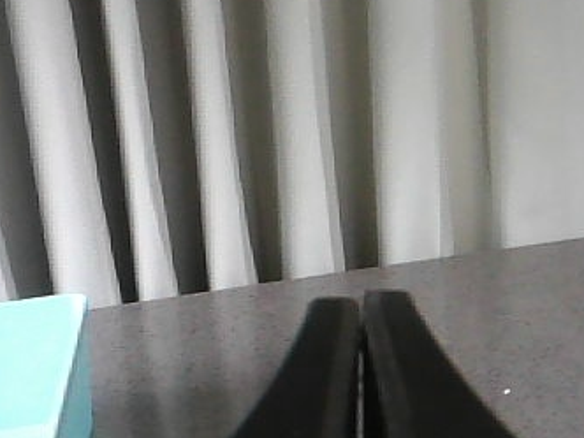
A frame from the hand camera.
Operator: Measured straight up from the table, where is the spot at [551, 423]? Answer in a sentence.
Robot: The spot at [551, 423] is 0.0cm above the table.
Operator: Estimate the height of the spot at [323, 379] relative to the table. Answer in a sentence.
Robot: Relative to the table, the height of the spot at [323, 379] is 31.8cm.
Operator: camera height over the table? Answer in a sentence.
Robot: The camera is 36.4cm above the table.
